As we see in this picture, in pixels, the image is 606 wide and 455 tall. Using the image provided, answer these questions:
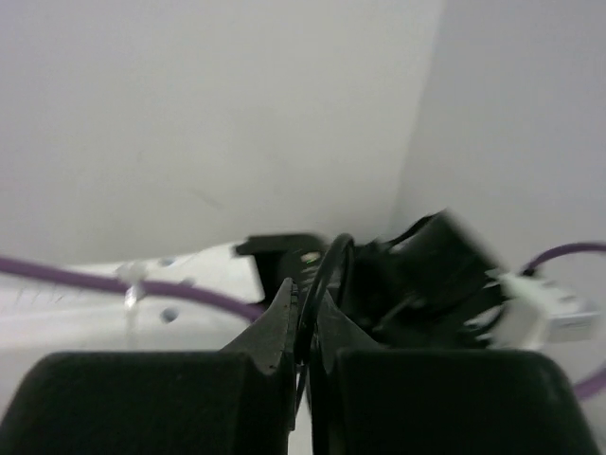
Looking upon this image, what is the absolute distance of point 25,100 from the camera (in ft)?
1.476

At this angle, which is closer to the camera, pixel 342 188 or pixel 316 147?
pixel 316 147

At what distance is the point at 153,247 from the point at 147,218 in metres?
0.066

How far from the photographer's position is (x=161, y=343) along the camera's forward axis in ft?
0.581

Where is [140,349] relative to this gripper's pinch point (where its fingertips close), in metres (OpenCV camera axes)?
(-0.077, 0.033, 0.026)

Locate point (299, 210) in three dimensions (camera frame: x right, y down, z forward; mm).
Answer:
(-16, -39, 766)

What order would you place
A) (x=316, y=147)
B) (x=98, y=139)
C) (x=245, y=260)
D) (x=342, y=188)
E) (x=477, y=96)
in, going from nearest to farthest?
(x=245, y=260), (x=98, y=139), (x=477, y=96), (x=316, y=147), (x=342, y=188)

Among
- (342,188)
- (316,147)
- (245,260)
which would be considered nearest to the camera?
(245,260)

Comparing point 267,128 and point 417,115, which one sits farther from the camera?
point 417,115

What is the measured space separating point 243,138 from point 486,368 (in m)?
0.611

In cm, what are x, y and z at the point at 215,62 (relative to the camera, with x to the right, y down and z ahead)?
(-12.9, -23.4, 51.7)

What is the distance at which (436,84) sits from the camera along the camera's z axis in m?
0.671

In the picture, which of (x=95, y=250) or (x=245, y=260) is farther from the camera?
(x=95, y=250)

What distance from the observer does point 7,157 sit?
0.478m

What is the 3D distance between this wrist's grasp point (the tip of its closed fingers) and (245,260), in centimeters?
7.7

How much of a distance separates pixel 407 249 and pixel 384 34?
1.625 ft

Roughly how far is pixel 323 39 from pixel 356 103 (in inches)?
5.38

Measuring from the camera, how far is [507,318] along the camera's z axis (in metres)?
0.280

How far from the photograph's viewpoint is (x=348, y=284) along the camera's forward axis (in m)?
0.260

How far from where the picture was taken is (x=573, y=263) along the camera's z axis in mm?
529

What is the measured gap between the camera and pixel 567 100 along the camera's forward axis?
482 millimetres

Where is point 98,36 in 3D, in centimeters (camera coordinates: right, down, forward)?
(-25.1, -23.2, 44.2)

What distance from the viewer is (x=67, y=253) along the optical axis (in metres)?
0.594

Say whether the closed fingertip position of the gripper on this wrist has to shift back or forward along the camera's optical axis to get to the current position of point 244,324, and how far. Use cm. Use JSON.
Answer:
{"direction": "forward", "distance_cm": 3.9}

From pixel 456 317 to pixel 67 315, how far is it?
0.239 metres

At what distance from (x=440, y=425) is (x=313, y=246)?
20.9cm

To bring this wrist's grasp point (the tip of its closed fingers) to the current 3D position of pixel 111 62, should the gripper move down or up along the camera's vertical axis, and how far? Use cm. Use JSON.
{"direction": "up", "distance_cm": 23.5}
